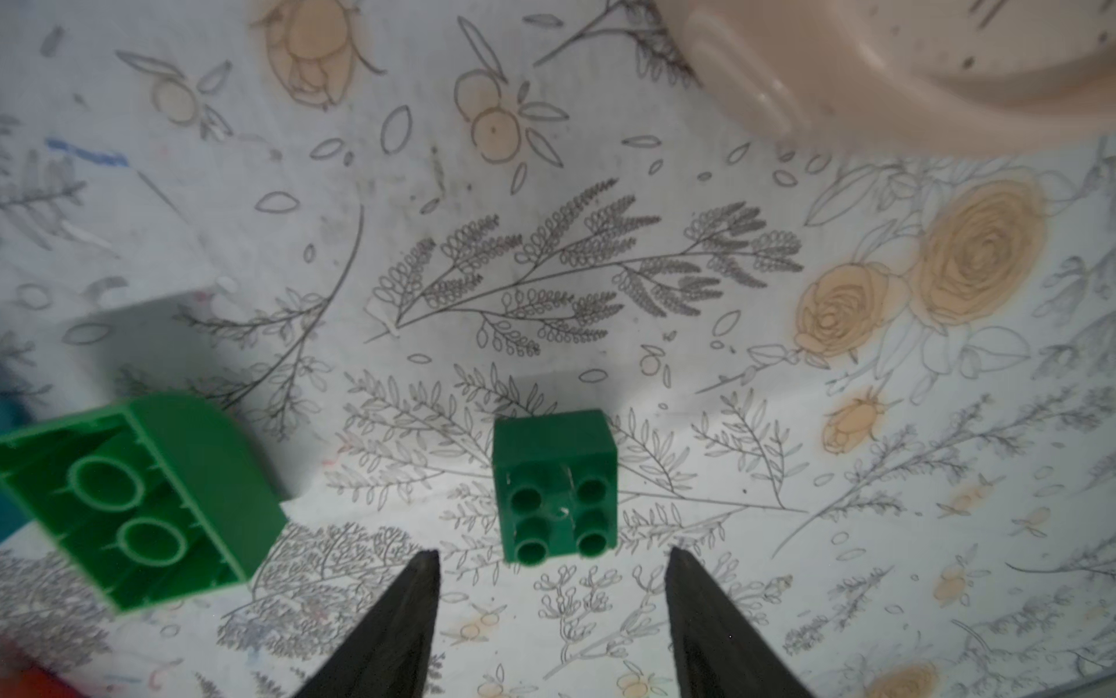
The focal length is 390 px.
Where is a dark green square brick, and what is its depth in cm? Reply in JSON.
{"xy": [555, 487], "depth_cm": 9.7}
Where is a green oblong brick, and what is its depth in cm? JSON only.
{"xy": [139, 501], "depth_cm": 8.6}
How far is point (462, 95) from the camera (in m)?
0.084
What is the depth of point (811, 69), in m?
0.061
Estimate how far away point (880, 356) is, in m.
0.120
